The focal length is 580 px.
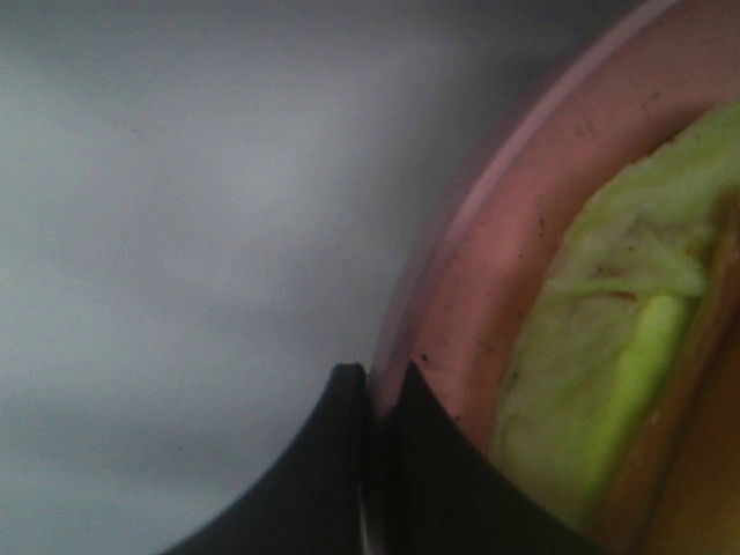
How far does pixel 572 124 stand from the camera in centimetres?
11.6

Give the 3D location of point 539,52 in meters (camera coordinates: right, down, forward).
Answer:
(0.065, -0.078, 0.223)

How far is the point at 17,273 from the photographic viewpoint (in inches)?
7.09

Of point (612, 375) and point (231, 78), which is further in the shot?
point (231, 78)

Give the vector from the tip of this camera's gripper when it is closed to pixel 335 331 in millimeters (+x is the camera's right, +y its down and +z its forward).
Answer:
(-14, -1, 107)

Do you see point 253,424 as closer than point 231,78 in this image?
No

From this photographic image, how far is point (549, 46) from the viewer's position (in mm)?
224

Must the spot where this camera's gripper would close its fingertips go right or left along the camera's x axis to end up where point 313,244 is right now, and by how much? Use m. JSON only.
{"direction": "left", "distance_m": 0.021}

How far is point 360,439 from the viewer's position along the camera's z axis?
93mm

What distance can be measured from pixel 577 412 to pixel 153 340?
0.467ft

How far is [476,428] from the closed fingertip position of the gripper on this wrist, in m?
0.027

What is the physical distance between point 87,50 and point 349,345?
13.6cm

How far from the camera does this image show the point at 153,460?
215mm

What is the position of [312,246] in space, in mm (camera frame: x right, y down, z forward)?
(-21, -3, 213)

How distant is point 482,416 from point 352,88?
0.122 m

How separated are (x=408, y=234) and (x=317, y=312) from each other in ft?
0.154

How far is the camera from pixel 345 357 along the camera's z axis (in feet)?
0.762

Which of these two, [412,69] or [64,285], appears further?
[412,69]

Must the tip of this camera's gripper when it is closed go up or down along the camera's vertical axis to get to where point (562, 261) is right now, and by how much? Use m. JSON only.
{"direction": "up", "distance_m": 0.030}

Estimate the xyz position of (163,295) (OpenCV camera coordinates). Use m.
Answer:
(-0.070, 0.014, 0.198)

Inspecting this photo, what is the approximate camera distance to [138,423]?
0.685 ft

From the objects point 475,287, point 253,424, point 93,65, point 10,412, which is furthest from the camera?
point 253,424

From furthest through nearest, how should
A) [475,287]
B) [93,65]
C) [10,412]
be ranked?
[10,412], [93,65], [475,287]

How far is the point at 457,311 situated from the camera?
121 mm

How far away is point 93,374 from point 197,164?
0.262 ft

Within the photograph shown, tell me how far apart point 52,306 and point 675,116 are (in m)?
0.184

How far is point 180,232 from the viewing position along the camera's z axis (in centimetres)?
19.4
